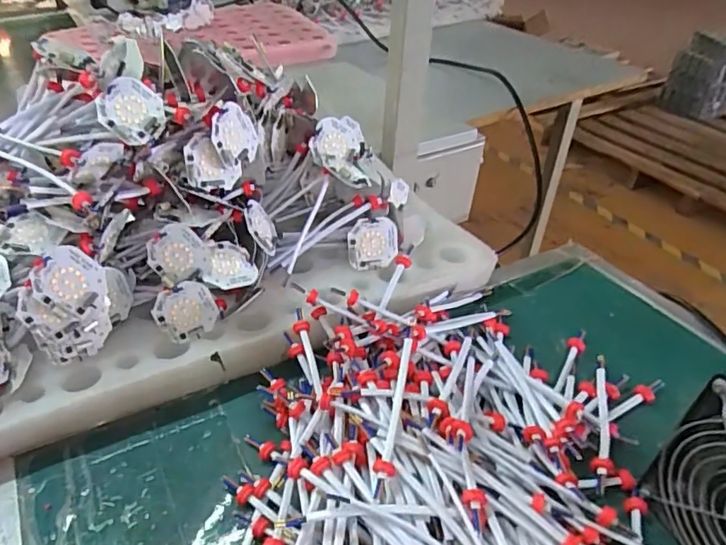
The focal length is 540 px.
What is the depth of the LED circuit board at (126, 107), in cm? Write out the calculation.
Opposite edges: (105, 88), (162, 132)
True span ≈ 5.5 cm
Apparent span = sqrt((162 - 105)^2 + (132 - 88)^2) = 72 px
Depth = focal length * true span / apparent span = 540 * 5.5 / 72 = 41.2 cm
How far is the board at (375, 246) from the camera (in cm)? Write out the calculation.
Opposite edges: (374, 218), (374, 269)
True span ≈ 4.7 cm
Apparent span = 269 - 218 = 51 px
Depth = focal length * true span / apparent span = 540 * 4.7 / 51 = 49.8 cm
